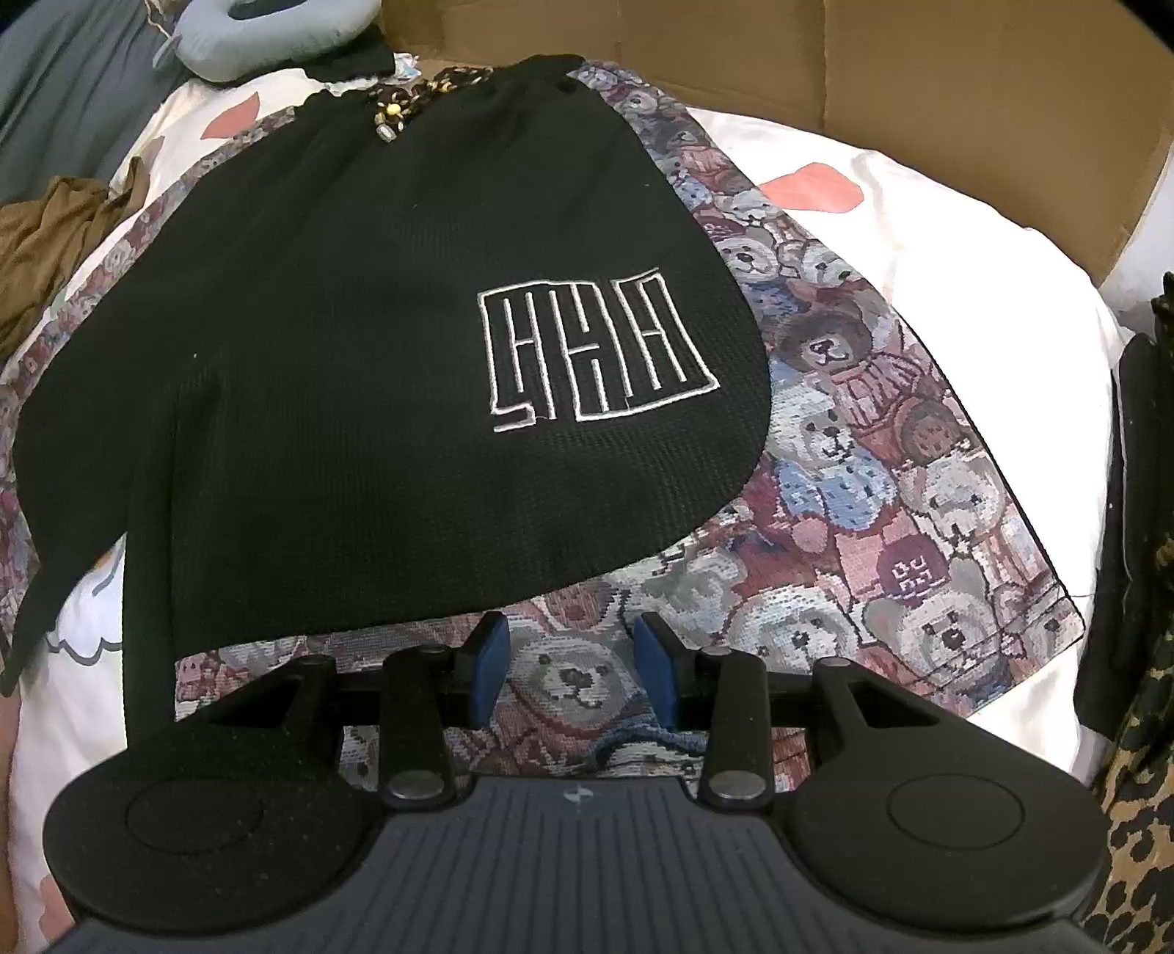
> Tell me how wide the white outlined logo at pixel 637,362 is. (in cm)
7.8 centimeters
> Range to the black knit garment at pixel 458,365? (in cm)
20.2 centimeters
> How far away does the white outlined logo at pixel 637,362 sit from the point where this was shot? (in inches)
7.7 inches
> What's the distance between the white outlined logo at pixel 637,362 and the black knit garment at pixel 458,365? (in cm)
6.8 centimeters
